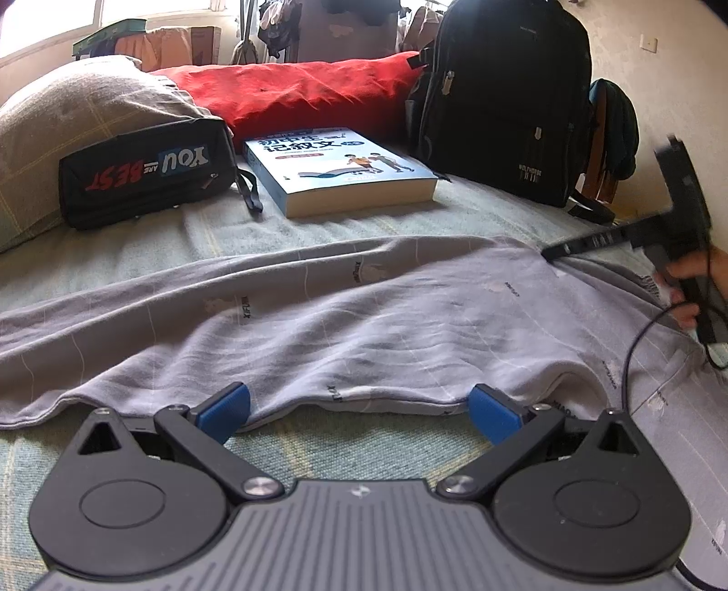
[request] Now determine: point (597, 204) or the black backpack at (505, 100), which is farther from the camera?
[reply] Point (597, 204) is further away.
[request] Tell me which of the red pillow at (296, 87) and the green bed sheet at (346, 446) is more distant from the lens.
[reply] The red pillow lies farther out.
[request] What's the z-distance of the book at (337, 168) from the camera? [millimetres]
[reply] 373 millimeters, roughly.
